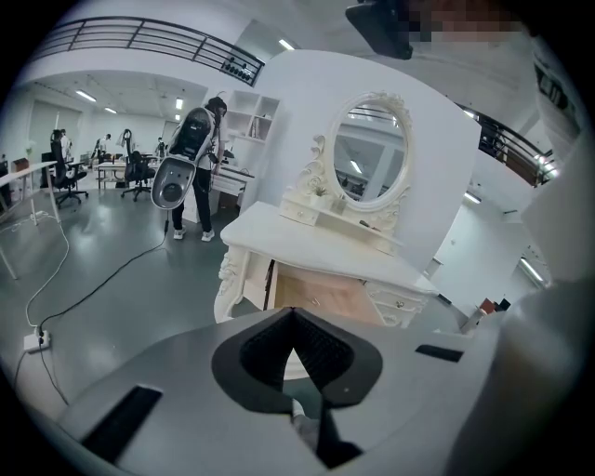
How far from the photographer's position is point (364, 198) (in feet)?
2.46

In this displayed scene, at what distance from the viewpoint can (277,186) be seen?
181.4 centimetres

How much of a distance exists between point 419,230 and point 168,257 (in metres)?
2.08

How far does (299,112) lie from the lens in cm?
149.9

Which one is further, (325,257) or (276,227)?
(276,227)

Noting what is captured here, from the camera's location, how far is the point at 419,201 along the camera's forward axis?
78.6 cm

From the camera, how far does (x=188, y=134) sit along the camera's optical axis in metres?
0.83

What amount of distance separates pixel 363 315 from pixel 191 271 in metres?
1.29

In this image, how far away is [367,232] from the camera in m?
0.68

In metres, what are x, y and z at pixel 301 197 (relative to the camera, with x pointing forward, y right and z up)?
(0.629, 0.032, 0.181)

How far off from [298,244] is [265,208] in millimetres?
301

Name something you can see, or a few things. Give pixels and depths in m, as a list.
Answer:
- white dressing table (316, 256): 0.402 m

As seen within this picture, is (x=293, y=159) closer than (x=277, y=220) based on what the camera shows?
No

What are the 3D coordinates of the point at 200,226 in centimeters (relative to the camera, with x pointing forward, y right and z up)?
(165.0, -124.4, 13.9)

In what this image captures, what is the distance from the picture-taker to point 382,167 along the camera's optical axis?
2.244 feet

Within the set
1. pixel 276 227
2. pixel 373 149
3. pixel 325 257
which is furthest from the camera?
pixel 373 149

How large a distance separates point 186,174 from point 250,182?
0.80 m

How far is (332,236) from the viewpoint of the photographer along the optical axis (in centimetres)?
61.8
